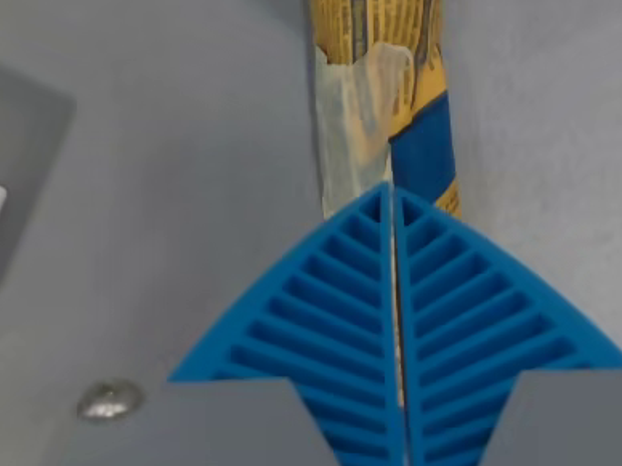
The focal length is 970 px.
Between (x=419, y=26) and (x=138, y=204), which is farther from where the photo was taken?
(x=138, y=204)

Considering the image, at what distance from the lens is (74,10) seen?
24.3 centimetres

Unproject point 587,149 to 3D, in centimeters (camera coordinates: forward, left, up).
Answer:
(25.0, -7.3, 2.2)

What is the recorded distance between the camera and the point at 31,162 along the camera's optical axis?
0.263 m

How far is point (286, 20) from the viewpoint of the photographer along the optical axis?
0.786 feet

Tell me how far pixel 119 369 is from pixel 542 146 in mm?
139

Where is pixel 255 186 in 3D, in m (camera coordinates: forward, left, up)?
(0.262, 0.015, 0.013)

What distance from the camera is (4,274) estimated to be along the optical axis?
0.917ft

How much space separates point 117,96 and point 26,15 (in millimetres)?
29

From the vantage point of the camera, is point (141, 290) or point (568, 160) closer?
point (568, 160)

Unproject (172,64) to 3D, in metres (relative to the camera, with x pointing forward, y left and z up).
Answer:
(0.247, 0.035, 0.043)

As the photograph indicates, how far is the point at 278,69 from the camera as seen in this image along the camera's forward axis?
246 mm

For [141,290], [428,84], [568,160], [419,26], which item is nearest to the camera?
[419,26]

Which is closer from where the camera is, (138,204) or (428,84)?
(428,84)

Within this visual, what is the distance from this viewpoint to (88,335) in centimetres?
28.7

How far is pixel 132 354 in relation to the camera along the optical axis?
11.39 inches

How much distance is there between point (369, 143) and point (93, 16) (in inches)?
3.07

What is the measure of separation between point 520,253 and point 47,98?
0.433 feet

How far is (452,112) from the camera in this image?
0.248m

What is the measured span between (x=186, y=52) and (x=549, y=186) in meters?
0.101

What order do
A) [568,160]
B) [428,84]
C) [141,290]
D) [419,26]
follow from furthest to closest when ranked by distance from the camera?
[141,290]
[568,160]
[428,84]
[419,26]

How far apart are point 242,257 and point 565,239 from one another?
8.9 centimetres

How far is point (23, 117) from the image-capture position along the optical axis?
0.844ft
